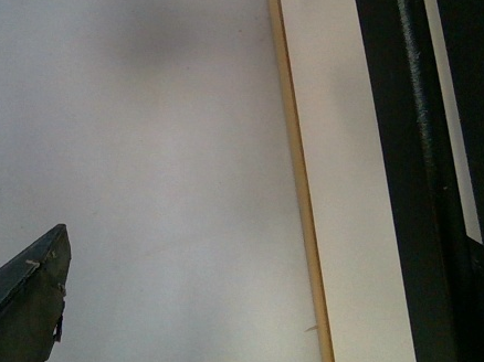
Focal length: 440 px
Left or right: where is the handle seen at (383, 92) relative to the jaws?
Going by the photo, right.
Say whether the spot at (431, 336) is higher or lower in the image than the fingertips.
The spot at (431, 336) is lower in the image.
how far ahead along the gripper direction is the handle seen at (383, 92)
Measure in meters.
About 0.007 meters, forward only.
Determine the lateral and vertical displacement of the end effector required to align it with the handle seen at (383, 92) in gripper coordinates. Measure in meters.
Go 0.028 meters to the right and 0.033 meters up.
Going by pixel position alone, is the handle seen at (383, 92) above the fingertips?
Yes.
